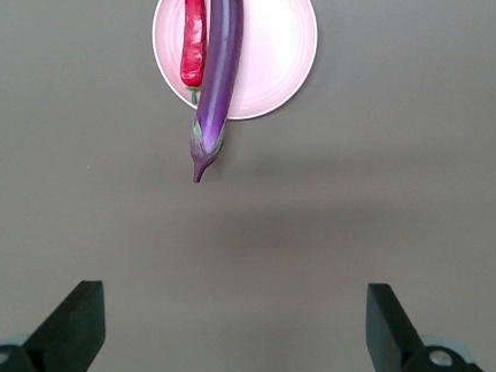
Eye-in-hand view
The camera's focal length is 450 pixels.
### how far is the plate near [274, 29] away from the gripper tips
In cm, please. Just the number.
41.6

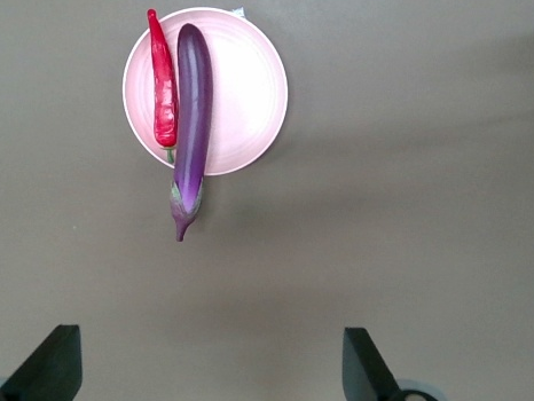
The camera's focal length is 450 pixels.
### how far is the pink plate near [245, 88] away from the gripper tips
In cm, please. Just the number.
40.5

